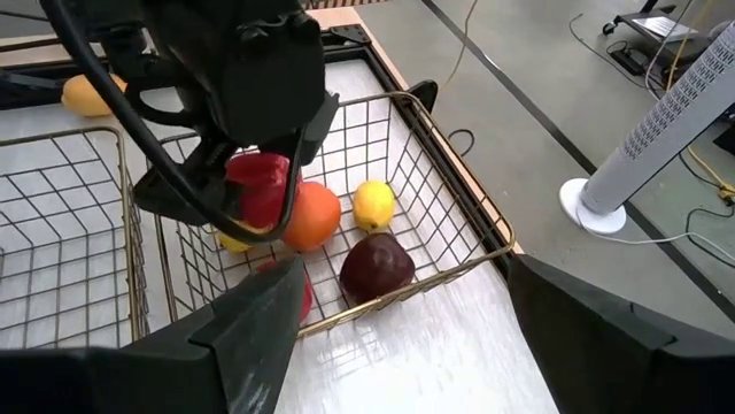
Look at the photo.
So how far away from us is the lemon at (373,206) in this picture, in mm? 434mm
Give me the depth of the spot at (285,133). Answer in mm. 201mm
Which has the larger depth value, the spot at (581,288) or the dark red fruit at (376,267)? the dark red fruit at (376,267)
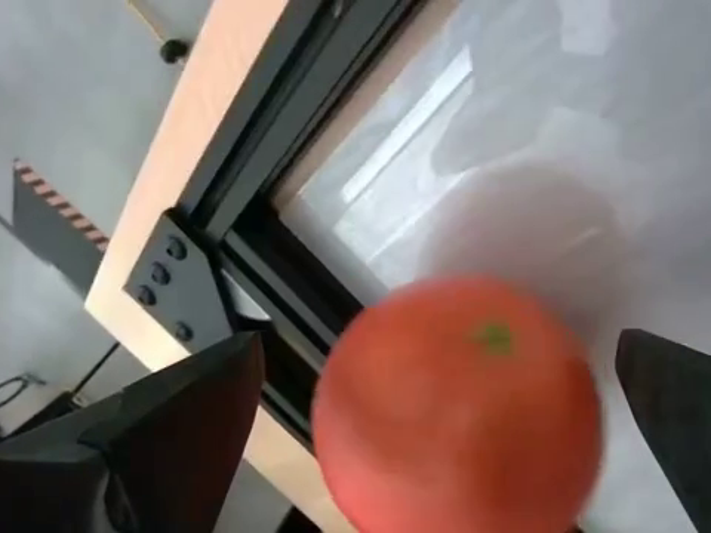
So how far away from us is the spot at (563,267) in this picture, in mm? 131mm
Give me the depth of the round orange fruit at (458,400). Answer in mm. 95mm
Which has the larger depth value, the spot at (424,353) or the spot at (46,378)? the spot at (46,378)
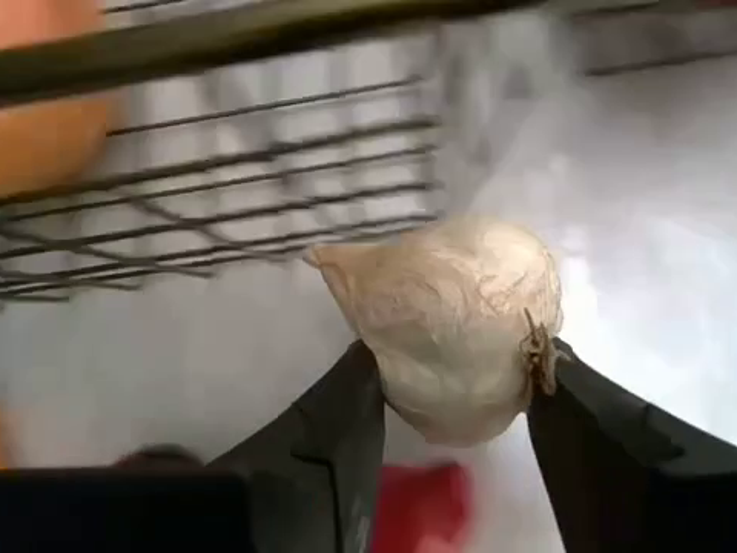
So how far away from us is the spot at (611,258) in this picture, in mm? 161mm
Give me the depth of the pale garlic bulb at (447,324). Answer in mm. 89mm
